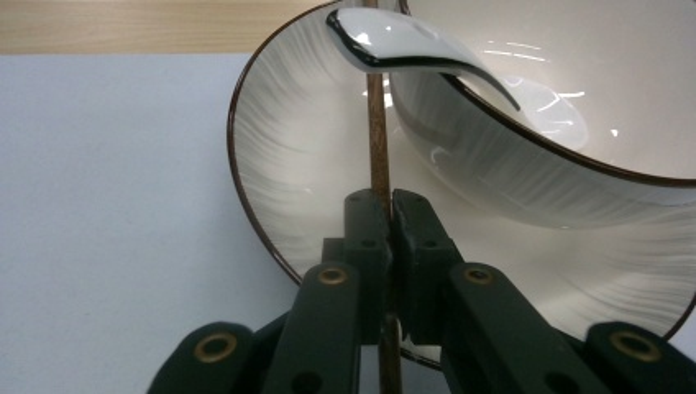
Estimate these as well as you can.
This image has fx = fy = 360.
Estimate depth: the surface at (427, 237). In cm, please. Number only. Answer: 7.8
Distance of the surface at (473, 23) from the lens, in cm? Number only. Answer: 13.9
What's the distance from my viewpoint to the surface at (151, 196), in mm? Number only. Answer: 140
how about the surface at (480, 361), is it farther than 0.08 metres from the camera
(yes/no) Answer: no
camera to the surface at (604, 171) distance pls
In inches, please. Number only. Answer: 3.1
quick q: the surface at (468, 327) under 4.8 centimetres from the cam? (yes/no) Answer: no
